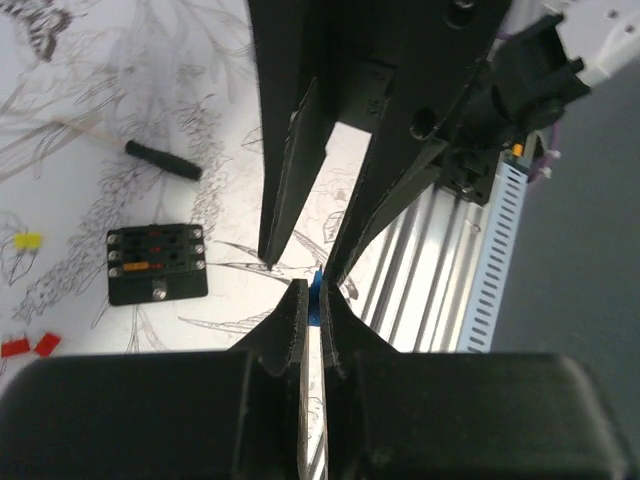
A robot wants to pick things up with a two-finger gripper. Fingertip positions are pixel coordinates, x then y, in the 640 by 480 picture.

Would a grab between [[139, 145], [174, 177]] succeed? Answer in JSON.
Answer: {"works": false, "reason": "too_narrow"}

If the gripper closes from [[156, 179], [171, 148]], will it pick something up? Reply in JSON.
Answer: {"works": true}

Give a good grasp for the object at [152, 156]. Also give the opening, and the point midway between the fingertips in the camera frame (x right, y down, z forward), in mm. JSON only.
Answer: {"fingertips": [[156, 180], [172, 147]], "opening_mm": 38, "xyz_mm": [-153, -76, 383]}

